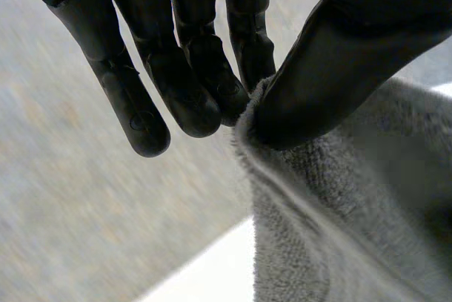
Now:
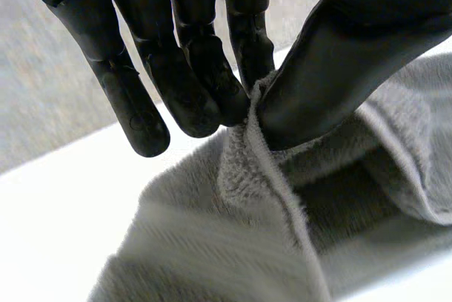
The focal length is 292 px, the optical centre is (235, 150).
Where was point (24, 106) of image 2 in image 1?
[110, 262]
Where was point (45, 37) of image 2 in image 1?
[125, 196]
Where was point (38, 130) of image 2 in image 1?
[123, 283]
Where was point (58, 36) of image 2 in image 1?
[135, 193]
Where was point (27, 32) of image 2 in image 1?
[111, 196]
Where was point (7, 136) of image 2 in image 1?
[96, 294]
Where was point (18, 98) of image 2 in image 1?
[105, 256]
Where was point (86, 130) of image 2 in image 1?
[164, 273]
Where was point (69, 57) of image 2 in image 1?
[145, 208]
